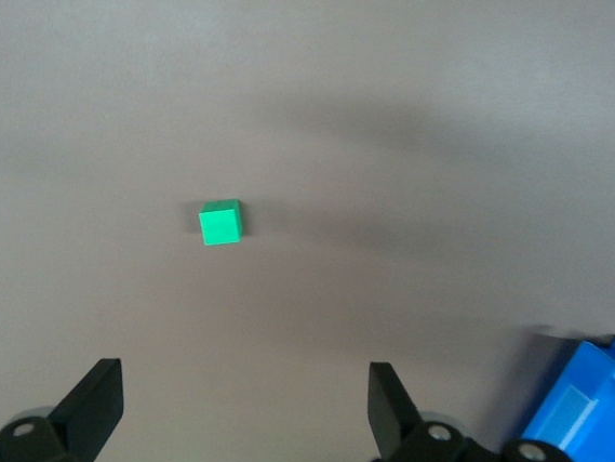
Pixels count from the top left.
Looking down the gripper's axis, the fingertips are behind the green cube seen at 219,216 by 249 mm.
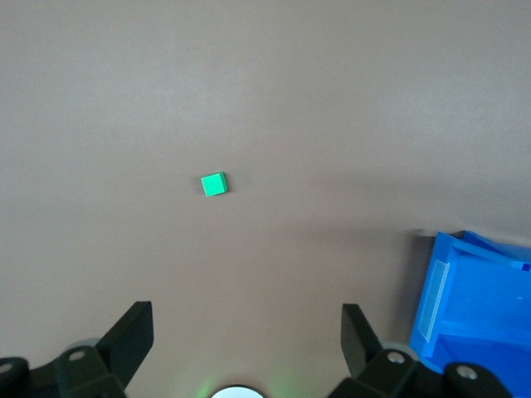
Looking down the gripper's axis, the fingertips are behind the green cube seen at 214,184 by 420 mm.
